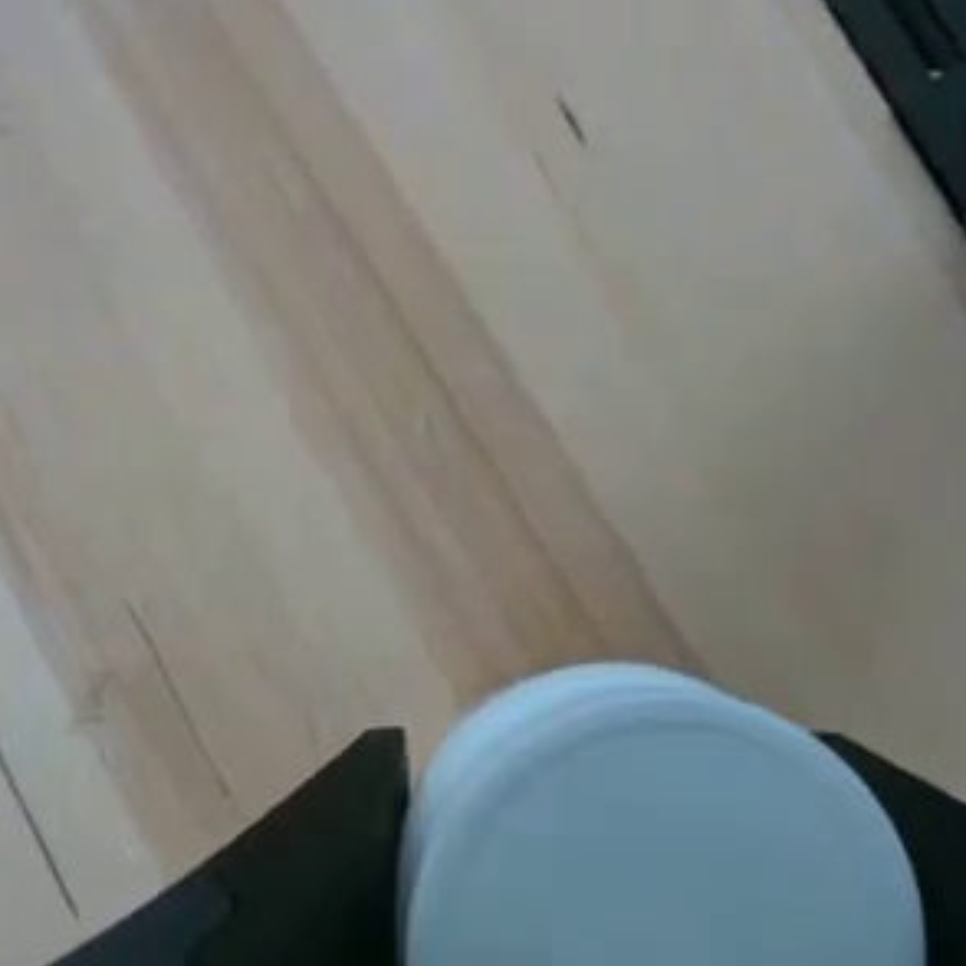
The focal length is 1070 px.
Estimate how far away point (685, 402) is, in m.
0.148
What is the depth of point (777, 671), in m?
0.145
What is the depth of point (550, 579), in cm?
14.4
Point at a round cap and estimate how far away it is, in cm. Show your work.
Pixel: (665, 915)
Endpoints: (402, 918), (918, 918)
Size in the image = 918 - 402 = 516 px
Real size ≈ 3.6 cm
Depth = focal length * real size / size in the image = 1070 * 3.6 / 516 = 7.5 cm
